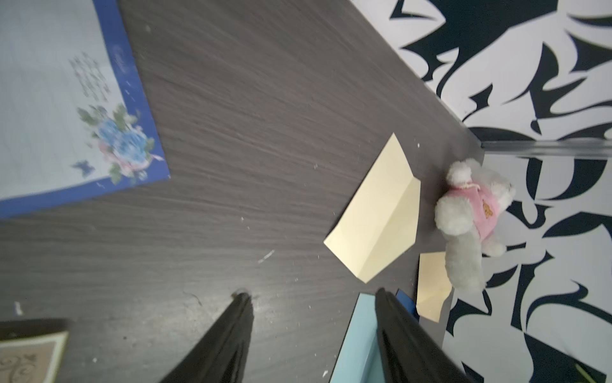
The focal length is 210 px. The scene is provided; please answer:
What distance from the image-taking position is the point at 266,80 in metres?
0.231

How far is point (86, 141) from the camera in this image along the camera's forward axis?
0.153m

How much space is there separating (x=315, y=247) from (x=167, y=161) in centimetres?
20.2

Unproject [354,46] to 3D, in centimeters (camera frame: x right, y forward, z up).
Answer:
(6.1, 30.3, 18.2)

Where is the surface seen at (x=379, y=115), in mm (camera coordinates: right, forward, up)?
(113, 354, 107)

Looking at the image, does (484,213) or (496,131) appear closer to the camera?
(484,213)

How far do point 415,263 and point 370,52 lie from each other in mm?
416

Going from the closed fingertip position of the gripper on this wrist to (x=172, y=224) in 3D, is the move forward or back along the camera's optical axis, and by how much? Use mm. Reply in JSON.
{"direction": "forward", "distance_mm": 98}

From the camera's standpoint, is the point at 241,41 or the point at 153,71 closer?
the point at 153,71

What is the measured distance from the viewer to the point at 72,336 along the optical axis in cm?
16.4

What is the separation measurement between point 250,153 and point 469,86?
0.481 metres

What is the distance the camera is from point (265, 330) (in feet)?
0.879

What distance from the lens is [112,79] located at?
0.157m

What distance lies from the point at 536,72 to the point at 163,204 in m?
0.599

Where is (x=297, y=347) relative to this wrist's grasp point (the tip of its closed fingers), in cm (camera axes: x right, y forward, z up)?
(-2.0, 20.9, -16.7)

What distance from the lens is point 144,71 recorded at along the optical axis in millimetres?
170

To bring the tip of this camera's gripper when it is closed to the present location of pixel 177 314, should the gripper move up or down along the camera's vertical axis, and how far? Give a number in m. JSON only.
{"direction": "down", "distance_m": 0.067}

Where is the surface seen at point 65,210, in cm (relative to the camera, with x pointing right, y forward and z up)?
(-17.7, 15.3, -1.8)

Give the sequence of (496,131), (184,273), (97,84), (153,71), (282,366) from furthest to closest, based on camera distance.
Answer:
(496,131) → (282,366) → (184,273) → (153,71) → (97,84)

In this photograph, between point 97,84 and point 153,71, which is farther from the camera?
point 153,71

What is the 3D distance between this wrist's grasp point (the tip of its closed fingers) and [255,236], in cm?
16.2

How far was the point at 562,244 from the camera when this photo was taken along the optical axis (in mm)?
564

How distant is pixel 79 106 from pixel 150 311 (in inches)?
6.49

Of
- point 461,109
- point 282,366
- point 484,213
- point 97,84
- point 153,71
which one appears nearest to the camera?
point 97,84

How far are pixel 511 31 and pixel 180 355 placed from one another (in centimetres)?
57.3

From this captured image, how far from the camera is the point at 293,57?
0.247 m

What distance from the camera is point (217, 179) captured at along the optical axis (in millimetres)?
212
